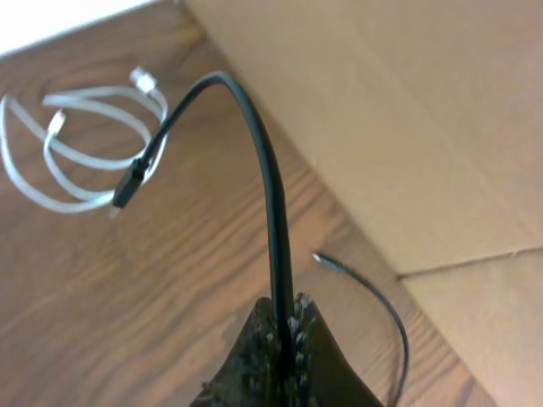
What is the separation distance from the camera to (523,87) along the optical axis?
0.18 meters

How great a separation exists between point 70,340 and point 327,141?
0.924 ft

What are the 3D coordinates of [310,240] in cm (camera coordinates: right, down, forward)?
(4.0, 3.7, 37.5)

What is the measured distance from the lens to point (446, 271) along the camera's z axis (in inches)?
12.51

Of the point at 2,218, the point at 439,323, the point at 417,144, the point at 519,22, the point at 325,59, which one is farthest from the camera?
the point at 439,323

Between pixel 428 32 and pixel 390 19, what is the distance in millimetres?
26

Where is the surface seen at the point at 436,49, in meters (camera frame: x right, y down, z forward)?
(0.093, -0.088, 0.205)

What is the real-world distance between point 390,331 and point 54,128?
1.260 feet

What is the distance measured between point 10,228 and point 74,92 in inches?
5.77

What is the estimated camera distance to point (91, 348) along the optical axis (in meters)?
0.30

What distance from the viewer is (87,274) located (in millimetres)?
319

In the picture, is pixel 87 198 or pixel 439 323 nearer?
pixel 87 198

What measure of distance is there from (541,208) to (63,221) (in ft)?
1.19

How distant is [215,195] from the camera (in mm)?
368

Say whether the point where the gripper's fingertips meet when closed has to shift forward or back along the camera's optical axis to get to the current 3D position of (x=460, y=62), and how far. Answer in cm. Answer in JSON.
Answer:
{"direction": "forward", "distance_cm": 10.4}

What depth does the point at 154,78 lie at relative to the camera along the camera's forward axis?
15.52 inches

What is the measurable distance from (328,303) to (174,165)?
204 mm

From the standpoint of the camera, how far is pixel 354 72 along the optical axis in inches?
10.60

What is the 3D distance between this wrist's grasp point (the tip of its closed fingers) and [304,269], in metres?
0.27

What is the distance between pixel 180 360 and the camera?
0.31 meters

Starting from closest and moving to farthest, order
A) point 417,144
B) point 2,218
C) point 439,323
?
point 417,144 → point 2,218 → point 439,323

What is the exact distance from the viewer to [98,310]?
31.2cm

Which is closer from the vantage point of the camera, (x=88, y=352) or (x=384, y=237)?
(x=88, y=352)

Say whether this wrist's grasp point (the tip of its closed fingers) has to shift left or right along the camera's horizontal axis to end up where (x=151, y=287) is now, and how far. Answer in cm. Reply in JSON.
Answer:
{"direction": "left", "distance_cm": 10.8}

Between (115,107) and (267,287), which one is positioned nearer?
(267,287)

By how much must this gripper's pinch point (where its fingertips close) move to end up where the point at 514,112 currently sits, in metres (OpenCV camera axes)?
(0.127, -0.083, 0.096)

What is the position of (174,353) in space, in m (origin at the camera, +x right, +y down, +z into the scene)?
(-0.083, 0.128, 0.314)
